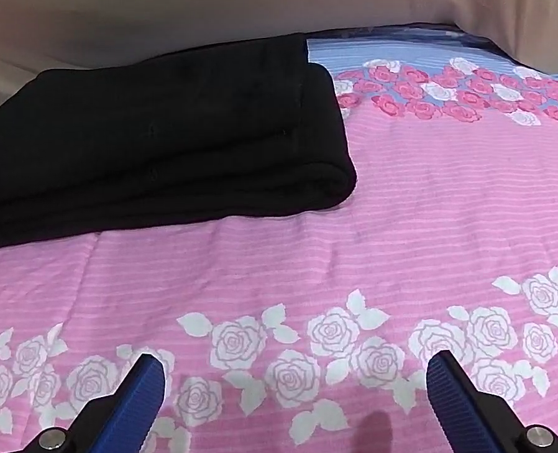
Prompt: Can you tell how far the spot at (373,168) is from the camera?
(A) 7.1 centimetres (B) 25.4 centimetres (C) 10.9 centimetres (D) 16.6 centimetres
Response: B

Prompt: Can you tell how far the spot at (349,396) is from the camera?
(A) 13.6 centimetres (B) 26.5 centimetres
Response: A

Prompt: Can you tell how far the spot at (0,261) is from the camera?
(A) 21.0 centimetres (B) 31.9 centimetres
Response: A

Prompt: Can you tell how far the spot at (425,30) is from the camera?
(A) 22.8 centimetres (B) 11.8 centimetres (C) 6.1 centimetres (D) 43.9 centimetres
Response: D

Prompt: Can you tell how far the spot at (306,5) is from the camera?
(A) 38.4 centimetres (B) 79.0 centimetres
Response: A

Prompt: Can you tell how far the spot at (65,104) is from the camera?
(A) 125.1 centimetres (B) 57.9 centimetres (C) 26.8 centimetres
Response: C

